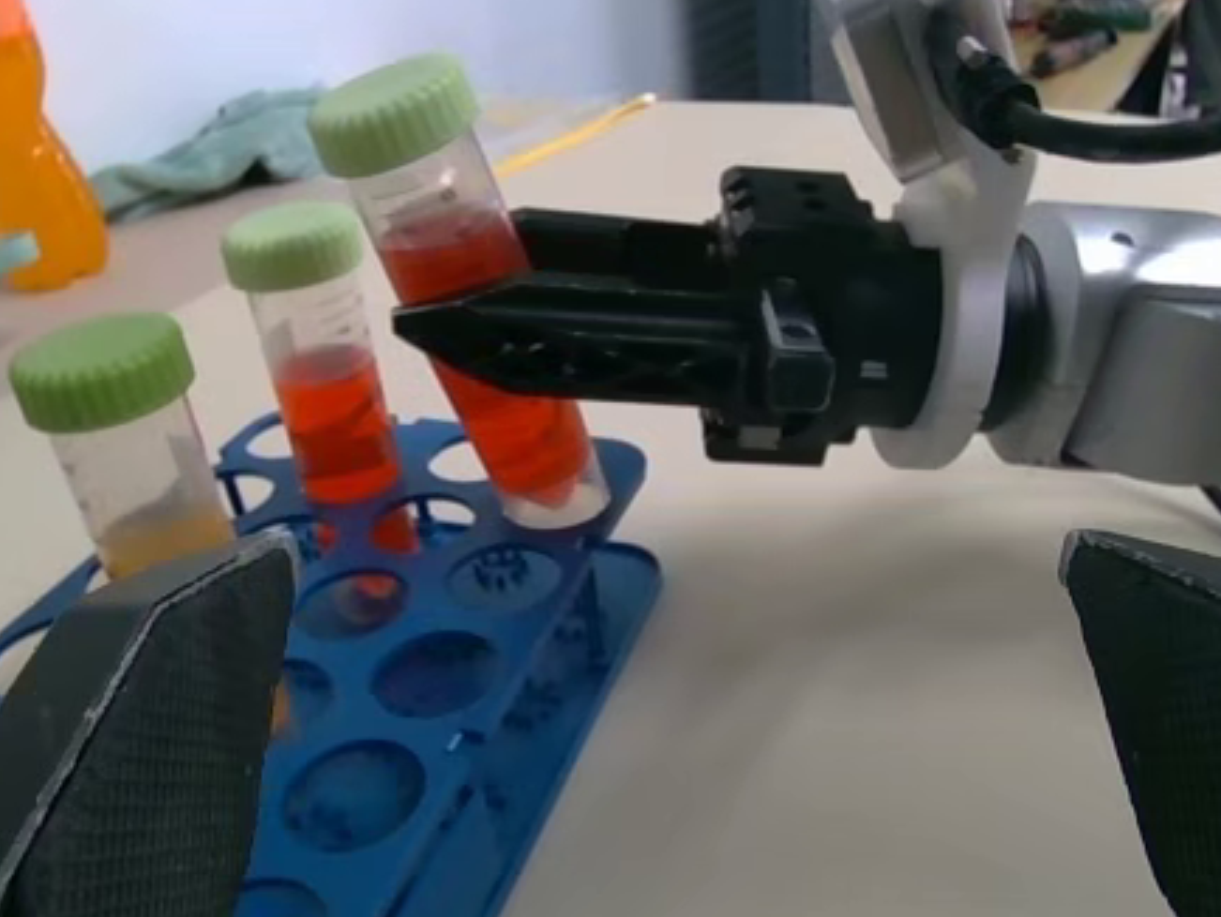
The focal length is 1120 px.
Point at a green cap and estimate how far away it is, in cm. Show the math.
Position in the image: (392, 116)
Edges: (316, 148), (469, 83)
Size in the image = √((469 − 316)² + (148 − 83)²) = 166 px
Real size ≈ 3.4 cm
Depth = focal length × real size / size in the image = 1120 × 3.4 / 166 = 22.9 cm
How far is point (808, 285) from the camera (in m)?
0.240
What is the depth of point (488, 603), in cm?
25.4
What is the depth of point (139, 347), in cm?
20.9
